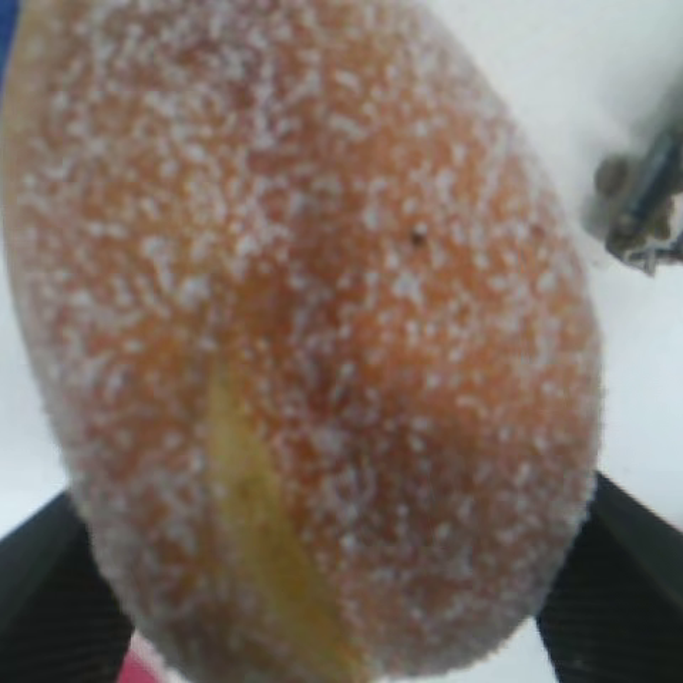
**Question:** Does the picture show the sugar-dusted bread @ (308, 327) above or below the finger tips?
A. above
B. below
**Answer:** A

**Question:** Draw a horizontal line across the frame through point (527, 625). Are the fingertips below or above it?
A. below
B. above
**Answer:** B

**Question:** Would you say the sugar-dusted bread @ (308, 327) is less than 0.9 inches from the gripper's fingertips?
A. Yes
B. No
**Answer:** B

